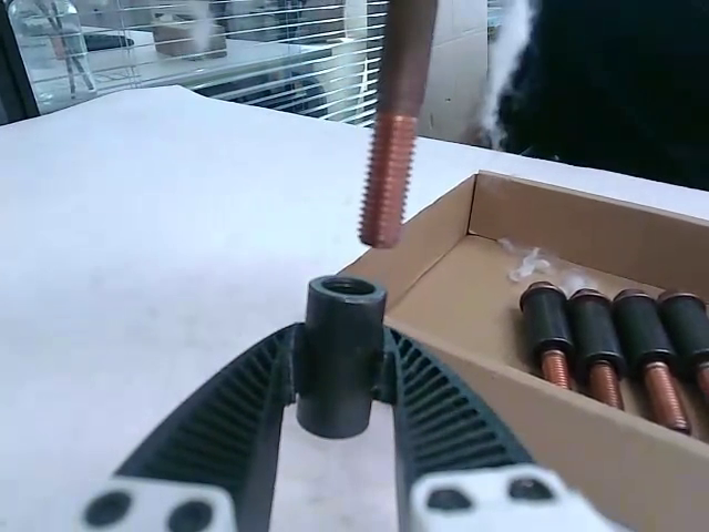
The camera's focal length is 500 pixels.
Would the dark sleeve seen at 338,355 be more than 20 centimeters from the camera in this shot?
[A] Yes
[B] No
B
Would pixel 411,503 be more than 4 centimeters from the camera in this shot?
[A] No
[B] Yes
B
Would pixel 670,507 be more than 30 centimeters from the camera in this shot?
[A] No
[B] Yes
A
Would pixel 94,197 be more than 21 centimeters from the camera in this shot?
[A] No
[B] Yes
B
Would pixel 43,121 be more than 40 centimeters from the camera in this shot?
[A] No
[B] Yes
B
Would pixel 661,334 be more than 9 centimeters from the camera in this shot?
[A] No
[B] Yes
B
